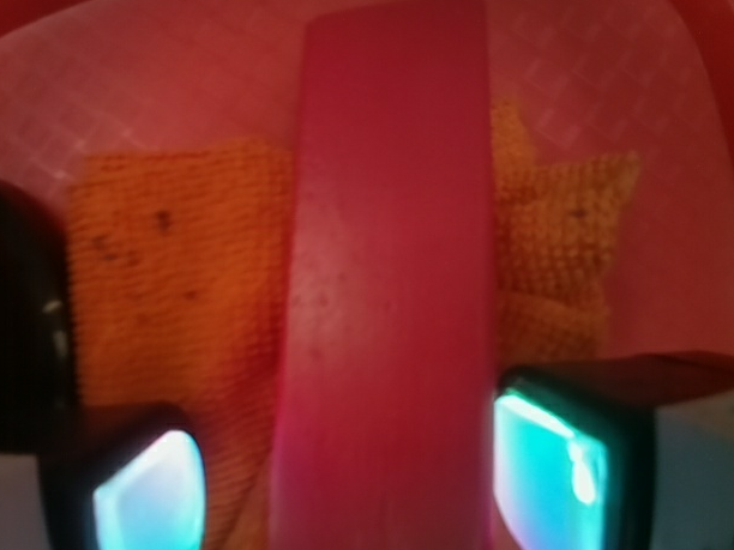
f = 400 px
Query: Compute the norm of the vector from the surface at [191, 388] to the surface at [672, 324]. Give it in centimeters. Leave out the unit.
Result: 9.8
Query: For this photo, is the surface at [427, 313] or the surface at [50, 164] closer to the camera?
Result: surface at [427, 313]
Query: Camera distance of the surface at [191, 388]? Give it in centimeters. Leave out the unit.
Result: 6.4
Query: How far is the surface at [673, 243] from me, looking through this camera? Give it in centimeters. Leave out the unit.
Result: 8.4
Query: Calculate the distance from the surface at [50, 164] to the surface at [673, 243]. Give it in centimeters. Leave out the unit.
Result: 13.8
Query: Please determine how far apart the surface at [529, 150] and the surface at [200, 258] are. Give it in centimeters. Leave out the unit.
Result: 6.8
